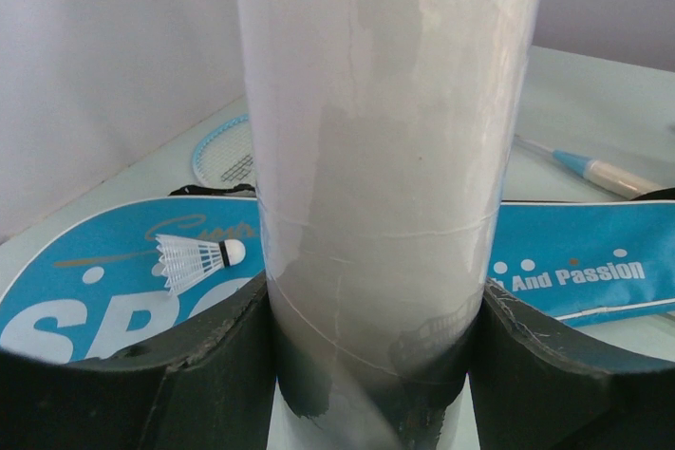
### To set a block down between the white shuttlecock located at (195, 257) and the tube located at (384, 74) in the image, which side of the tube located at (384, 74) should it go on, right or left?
left

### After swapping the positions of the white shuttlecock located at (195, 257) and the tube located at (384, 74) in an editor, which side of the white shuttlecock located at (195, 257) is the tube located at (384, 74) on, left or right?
left

